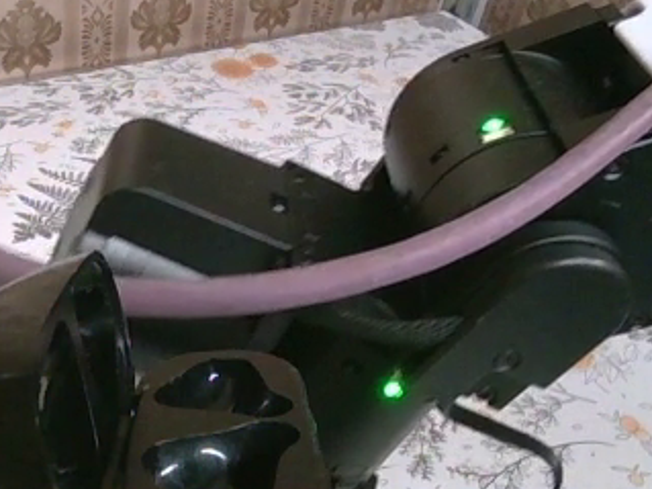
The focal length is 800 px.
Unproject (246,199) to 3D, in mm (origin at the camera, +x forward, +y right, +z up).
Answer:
(211, -21, 12)

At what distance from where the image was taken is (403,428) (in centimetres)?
24.1

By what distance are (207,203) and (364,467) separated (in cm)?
10.2

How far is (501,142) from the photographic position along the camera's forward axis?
19.7 cm

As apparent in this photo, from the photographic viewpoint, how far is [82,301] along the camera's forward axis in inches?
3.57

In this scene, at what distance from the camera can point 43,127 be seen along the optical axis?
0.629m

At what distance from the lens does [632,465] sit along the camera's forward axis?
48.5 centimetres

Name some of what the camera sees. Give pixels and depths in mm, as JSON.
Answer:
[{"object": "charging case", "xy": [211, 475], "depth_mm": 81}]

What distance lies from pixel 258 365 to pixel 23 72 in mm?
697

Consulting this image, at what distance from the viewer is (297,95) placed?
2.478 ft

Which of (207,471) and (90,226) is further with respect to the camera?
(90,226)

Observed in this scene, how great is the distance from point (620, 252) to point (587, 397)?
1.145ft

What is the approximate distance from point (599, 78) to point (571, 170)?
47 mm

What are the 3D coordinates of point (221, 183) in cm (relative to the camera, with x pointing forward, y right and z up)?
(21.0, -2.8, 1.6)

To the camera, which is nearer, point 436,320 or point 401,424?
point 436,320

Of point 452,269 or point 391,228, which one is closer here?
point 452,269

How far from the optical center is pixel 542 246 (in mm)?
185

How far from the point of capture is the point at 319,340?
225 mm
